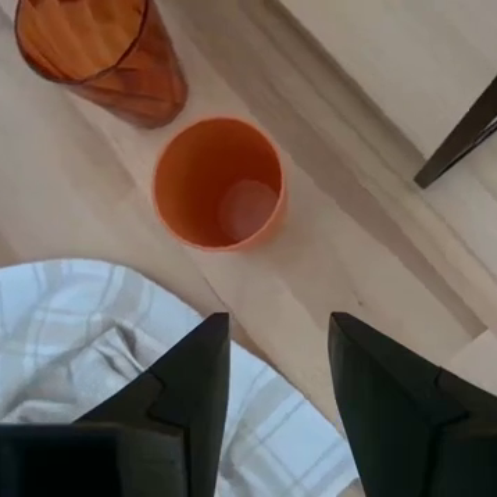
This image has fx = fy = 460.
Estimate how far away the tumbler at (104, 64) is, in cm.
31.1
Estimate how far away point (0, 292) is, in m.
0.389
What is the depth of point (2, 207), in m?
0.403
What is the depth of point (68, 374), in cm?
35.1
